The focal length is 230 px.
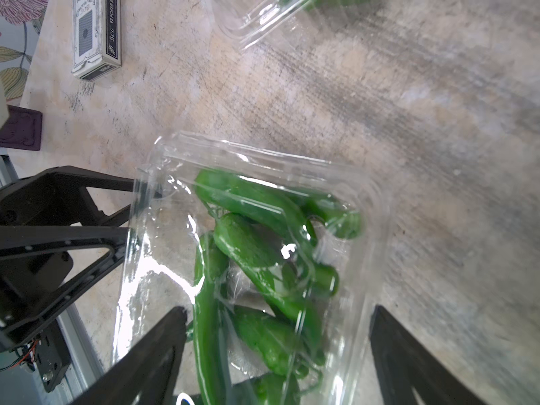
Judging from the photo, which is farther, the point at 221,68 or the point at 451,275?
the point at 221,68

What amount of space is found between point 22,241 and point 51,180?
2.78 inches

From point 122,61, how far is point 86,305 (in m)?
0.270

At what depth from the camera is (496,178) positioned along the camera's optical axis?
0.107 m

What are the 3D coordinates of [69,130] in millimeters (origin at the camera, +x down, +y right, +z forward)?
(-87, -260, 299)

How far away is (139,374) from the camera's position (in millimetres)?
68

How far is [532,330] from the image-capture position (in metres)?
0.103

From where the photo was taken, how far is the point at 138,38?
229 mm

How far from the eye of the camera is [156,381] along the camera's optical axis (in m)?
0.081

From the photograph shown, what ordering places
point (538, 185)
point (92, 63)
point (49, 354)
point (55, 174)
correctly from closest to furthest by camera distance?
point (538, 185) → point (55, 174) → point (92, 63) → point (49, 354)

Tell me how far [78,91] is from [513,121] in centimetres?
41.2

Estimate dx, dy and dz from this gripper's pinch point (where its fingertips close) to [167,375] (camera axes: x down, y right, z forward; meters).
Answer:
(0.011, -0.041, -0.011)

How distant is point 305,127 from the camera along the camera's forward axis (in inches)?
5.93

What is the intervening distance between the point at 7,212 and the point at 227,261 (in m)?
0.143

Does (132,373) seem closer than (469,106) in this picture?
Yes

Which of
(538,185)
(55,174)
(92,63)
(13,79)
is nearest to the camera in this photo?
(538,185)

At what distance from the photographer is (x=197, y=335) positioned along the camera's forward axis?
0.124 m

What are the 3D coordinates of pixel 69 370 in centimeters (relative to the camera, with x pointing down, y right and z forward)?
(20.4, -25.9, 31.0)

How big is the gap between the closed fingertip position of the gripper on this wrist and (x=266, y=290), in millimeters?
29

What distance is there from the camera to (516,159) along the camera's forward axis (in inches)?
4.06

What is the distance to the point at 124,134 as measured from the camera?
24.2 cm

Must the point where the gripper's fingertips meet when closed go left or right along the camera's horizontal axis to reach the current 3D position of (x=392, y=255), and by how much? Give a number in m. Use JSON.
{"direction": "right", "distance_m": 0.067}

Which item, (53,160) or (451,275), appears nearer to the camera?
(451,275)

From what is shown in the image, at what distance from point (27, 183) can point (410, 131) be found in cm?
25.0

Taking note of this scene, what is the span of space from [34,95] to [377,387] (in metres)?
0.538

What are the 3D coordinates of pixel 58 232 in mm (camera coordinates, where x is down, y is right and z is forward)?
(16, -125, 139)

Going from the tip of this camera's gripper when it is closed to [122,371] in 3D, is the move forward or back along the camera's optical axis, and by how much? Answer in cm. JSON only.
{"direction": "back", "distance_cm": 3.1}
